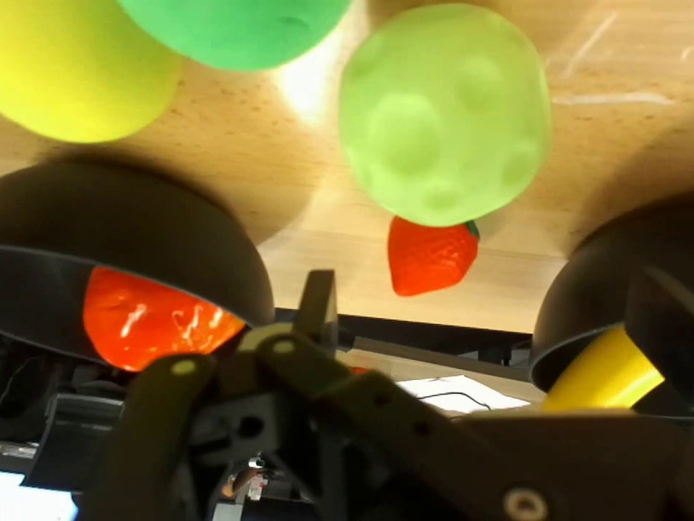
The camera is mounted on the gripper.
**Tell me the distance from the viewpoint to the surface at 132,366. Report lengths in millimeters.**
295 millimeters

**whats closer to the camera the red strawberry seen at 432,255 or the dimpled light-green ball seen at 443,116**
the dimpled light-green ball

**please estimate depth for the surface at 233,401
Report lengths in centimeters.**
10.3 centimeters

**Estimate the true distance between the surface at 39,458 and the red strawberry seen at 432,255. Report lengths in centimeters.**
437.9 centimeters

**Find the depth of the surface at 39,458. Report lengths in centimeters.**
379.7 centimeters

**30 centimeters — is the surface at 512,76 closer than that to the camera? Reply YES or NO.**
YES

